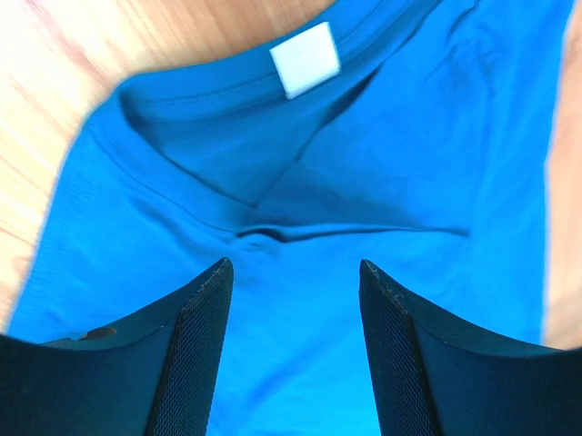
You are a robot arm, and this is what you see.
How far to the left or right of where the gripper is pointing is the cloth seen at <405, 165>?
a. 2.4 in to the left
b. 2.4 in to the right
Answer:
b.
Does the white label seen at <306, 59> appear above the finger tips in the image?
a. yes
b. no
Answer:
a.
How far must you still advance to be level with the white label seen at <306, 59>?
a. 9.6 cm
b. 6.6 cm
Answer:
b.
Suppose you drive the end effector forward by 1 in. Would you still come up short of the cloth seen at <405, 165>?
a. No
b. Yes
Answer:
b.
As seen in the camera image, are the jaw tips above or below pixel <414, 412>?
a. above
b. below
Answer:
a.
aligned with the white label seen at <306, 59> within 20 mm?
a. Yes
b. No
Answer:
b.
